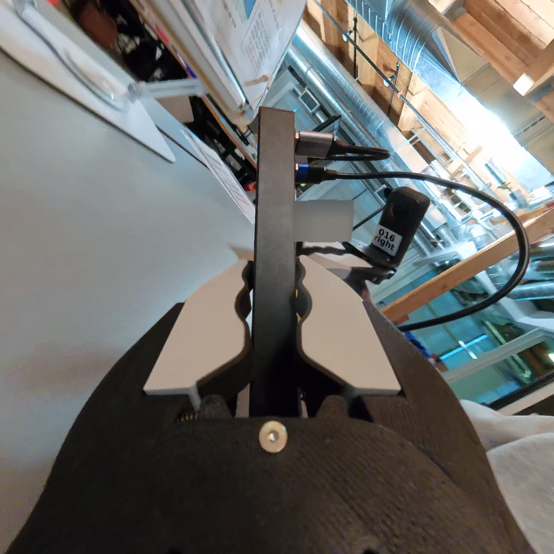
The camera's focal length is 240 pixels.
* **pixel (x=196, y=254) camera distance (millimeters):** 272
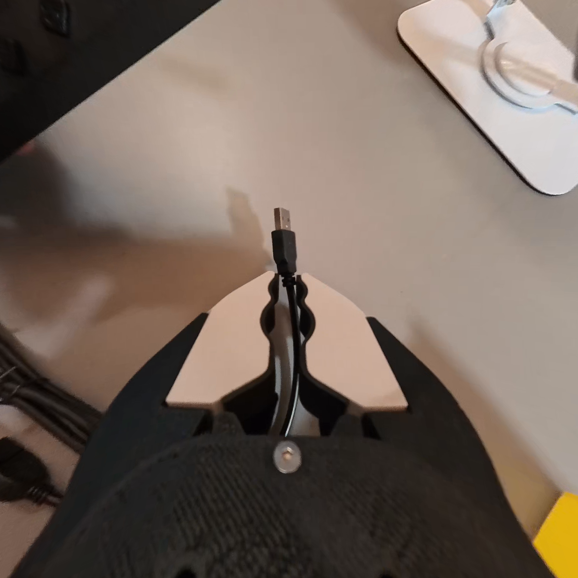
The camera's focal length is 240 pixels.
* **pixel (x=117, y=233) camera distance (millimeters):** 157
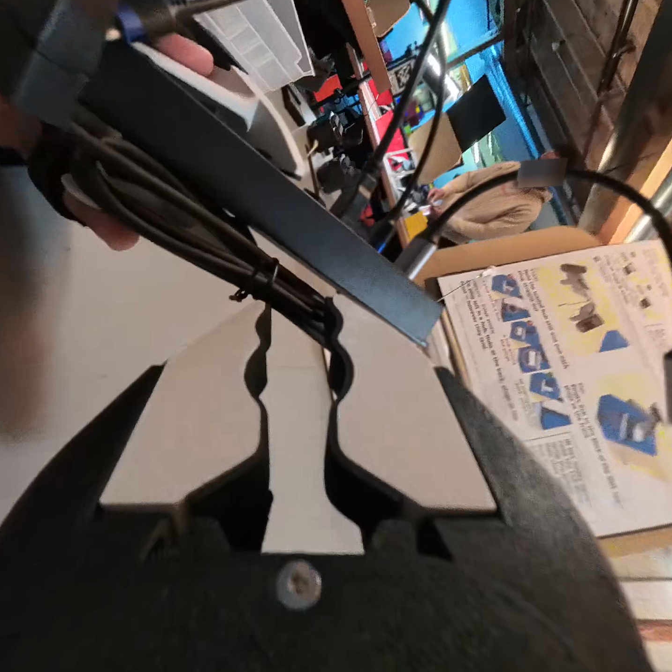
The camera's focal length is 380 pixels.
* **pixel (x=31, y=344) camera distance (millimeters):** 162
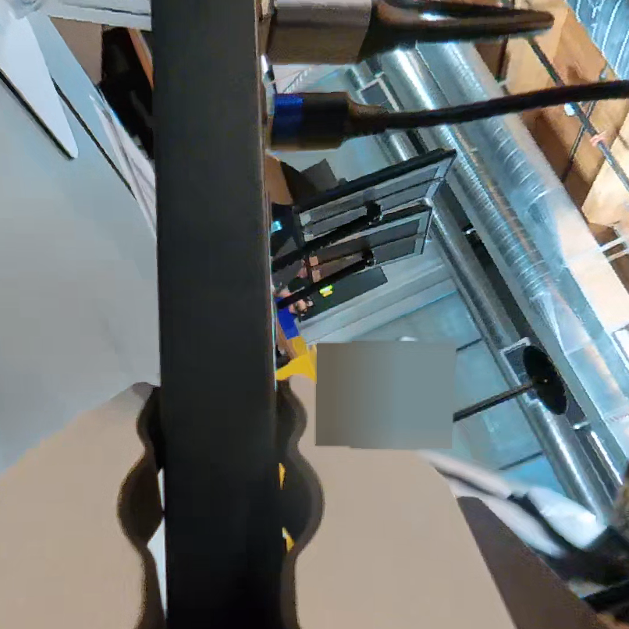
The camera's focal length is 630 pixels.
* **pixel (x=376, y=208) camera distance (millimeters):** 1400
